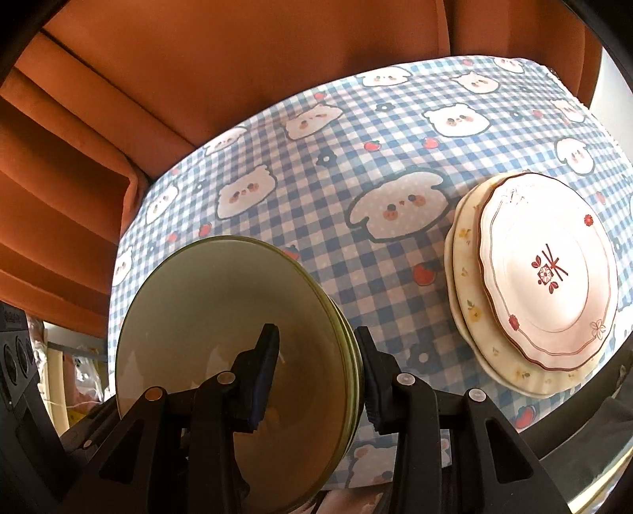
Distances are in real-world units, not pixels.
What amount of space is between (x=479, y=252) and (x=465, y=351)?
0.089 meters

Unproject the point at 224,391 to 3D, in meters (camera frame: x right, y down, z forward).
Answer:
(-0.030, 0.039, 0.069)

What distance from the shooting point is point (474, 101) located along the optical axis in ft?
0.863

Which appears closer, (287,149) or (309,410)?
(309,410)

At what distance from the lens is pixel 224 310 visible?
0.421 ft

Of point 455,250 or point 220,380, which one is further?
point 455,250

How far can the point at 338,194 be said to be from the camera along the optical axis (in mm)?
276

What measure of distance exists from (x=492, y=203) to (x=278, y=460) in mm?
235

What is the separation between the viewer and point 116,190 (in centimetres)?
46.2

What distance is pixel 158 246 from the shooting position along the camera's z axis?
1.204 feet

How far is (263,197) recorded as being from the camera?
0.314 metres

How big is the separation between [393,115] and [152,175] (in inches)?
20.55

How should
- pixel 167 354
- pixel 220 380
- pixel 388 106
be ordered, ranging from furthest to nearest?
pixel 388 106
pixel 167 354
pixel 220 380

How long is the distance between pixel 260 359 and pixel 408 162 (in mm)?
273

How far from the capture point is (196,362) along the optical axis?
0.128 m

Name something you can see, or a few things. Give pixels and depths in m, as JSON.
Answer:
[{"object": "cream flowered plate", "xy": [471, 312], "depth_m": 0.150}]

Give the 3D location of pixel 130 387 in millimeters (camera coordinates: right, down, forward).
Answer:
(-104, 66, 96)

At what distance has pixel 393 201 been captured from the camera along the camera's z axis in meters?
0.250
